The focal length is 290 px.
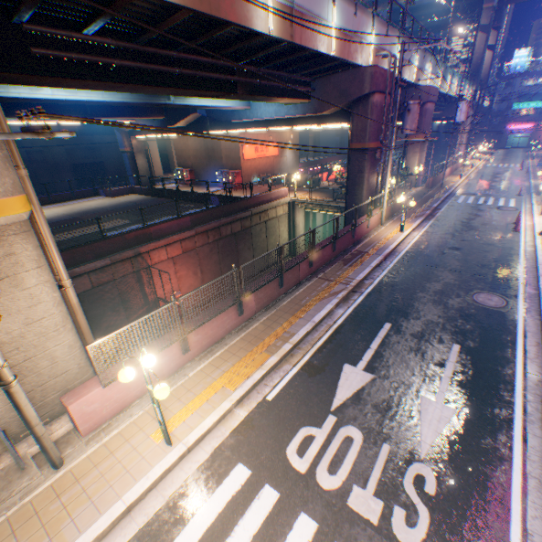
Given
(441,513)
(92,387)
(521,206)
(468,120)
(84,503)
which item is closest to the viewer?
(441,513)

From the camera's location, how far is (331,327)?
10199mm

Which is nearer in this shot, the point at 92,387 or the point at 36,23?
the point at 92,387

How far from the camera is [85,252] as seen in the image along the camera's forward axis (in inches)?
622

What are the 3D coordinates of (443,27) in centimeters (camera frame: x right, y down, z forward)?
(3505, -4910, 6001)

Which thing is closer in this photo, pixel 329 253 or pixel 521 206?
pixel 329 253

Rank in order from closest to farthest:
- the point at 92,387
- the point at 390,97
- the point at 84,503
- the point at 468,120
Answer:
the point at 84,503, the point at 92,387, the point at 390,97, the point at 468,120

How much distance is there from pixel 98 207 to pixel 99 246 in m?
16.5

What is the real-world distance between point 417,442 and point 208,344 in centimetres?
610

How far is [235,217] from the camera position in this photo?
23591mm

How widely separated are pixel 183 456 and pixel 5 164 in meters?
6.85

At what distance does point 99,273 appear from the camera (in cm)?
1637

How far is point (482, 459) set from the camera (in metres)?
5.84

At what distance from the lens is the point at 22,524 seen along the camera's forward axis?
16.9 feet

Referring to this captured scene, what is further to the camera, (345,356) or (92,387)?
(345,356)

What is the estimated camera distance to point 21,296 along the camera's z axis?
21.0ft

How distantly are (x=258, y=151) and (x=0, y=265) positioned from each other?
3323 cm

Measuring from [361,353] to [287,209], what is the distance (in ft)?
73.0

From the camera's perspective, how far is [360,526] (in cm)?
496

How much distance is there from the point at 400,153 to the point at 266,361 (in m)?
71.6

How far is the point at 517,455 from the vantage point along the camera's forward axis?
5867 mm

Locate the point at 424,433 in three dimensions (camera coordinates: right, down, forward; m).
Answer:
(3.47, 3.68, 6.43)

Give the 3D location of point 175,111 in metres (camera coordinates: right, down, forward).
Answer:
(-9.01, -15.16, 28.44)
